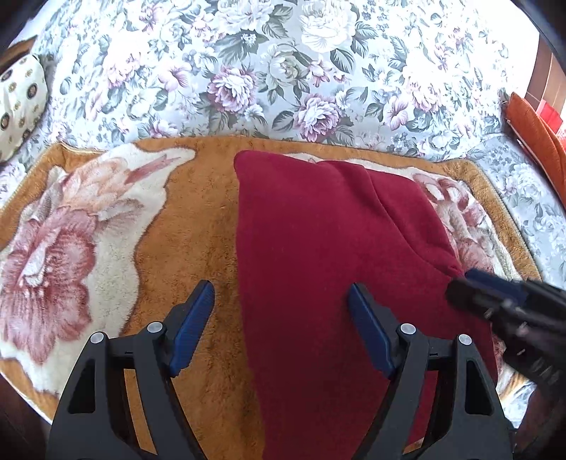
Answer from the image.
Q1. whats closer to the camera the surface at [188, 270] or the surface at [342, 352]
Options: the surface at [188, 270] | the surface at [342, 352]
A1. the surface at [342, 352]

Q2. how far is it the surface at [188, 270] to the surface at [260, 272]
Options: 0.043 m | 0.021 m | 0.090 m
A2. 0.090 m

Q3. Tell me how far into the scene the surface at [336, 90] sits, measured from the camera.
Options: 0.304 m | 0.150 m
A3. 0.304 m

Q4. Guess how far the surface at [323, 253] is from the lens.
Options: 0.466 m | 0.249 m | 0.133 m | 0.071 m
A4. 0.133 m

